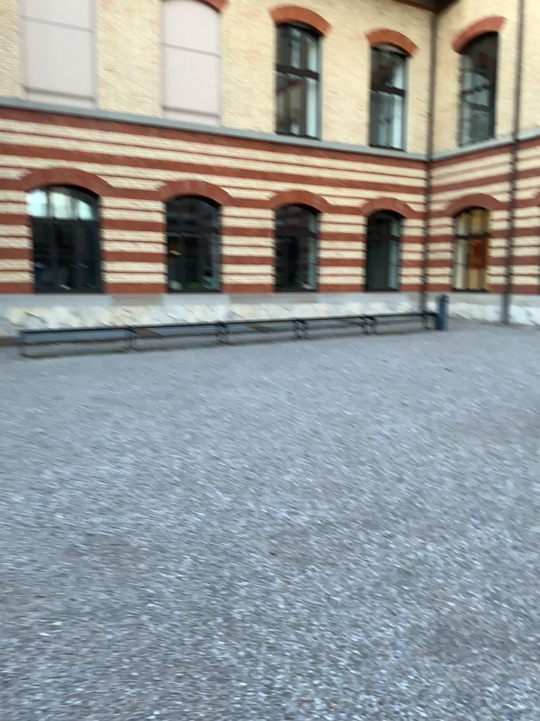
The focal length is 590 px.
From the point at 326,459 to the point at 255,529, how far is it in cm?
144

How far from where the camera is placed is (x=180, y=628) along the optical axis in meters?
2.60

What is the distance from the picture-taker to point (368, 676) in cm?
233

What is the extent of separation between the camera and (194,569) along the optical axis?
3.12m

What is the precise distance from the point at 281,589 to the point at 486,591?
1.01 meters

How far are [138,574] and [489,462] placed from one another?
3.03m

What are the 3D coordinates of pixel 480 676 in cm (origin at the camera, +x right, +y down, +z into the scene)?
(83, 126, 232)

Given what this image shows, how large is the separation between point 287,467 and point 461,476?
1335 mm

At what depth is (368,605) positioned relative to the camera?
2783 mm

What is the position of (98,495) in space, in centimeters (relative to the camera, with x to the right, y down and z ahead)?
(-118, 99, 411)

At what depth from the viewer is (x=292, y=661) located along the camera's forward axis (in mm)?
2398

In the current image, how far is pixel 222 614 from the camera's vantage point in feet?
8.87

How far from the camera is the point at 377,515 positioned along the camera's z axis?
381cm

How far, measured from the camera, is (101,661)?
2.38 m

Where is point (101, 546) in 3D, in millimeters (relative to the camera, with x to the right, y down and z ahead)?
(-951, 1098, 3371)

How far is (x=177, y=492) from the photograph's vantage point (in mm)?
4191
